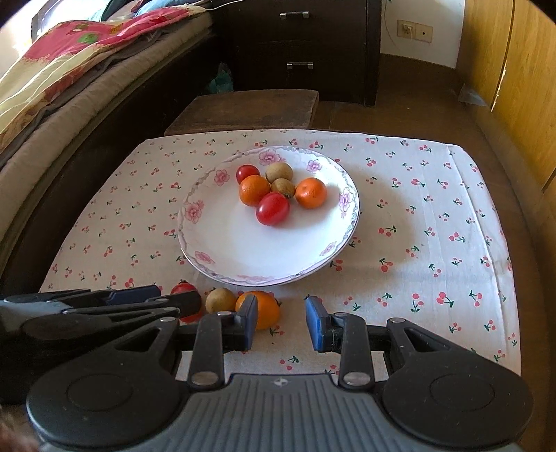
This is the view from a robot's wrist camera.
the white flowered plate width across = 18 centimetres
Distance (the brown stool @ x=243, y=111, the cloth @ x=417, y=243) = 37 centimetres
camera proximity the white flowered plate vs the tangerine = the tangerine
camera depth of the longan = 21 centimetres
distance camera to the brown stool = 43 centimetres
the cloth depth (from camera) = 24 centimetres
